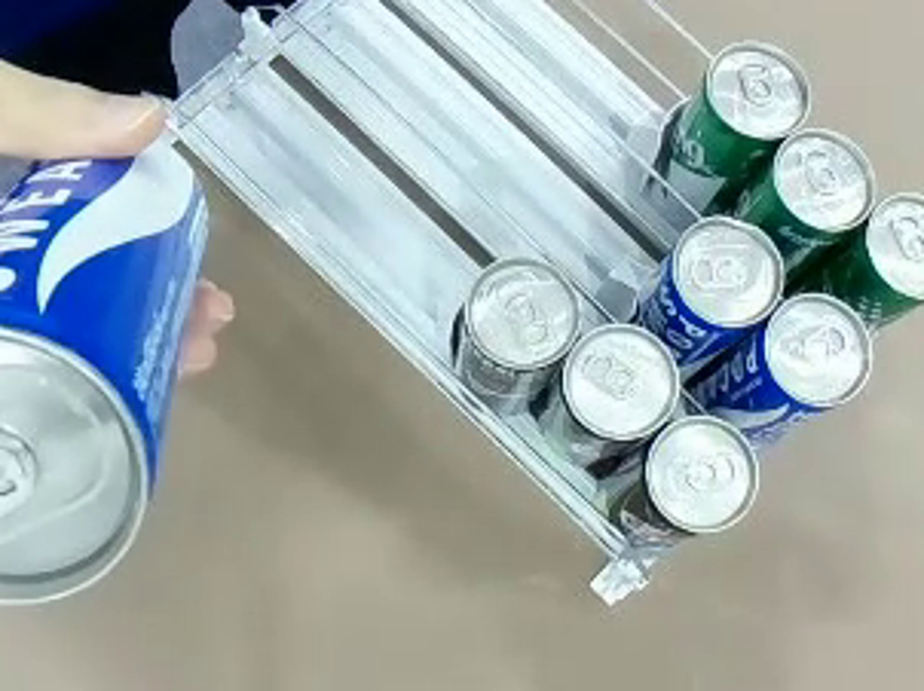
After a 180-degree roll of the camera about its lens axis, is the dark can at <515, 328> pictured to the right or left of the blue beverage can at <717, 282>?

right

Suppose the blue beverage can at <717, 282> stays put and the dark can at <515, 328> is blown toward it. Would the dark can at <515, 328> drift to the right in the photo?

yes

